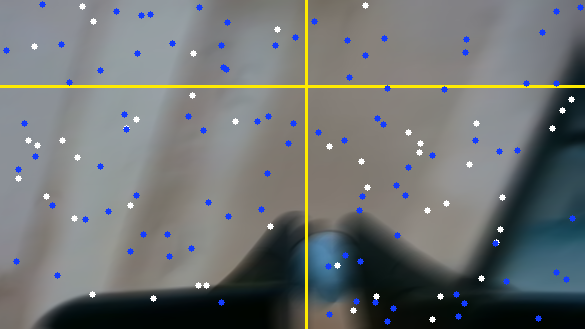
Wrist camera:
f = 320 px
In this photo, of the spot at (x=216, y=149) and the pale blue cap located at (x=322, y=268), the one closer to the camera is the pale blue cap located at (x=322, y=268).
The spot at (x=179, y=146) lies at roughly 16.0cm from the camera.
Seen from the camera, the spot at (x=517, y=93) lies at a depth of 15.9cm.
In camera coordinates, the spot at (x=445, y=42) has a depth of 15.5cm.
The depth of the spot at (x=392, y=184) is 16.5cm.
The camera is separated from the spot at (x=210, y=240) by 16.8cm.
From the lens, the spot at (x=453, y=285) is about 6.1cm away.
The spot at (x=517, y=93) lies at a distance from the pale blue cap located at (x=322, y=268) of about 14.5cm.
